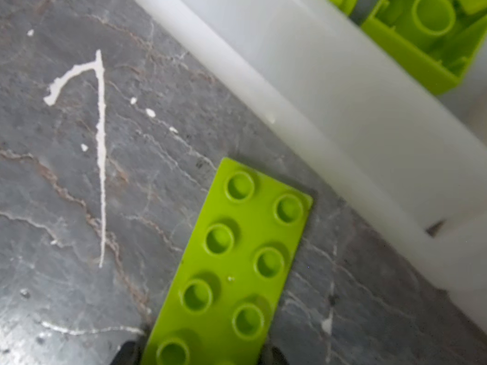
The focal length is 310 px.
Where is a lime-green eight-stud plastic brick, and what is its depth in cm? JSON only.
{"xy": [213, 321], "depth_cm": 9.5}
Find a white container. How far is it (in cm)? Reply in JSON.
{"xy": [296, 64], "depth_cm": 7.4}
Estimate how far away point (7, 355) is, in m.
0.10
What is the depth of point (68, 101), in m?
0.11
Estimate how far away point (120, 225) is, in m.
0.10
